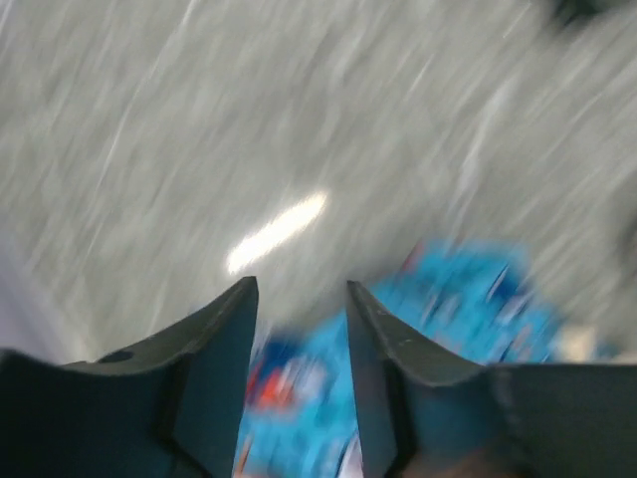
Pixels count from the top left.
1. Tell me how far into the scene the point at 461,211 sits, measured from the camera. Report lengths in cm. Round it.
35 cm
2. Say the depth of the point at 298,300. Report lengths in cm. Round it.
36 cm
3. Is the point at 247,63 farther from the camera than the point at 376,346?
yes
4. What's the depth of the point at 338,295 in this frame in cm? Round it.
36 cm
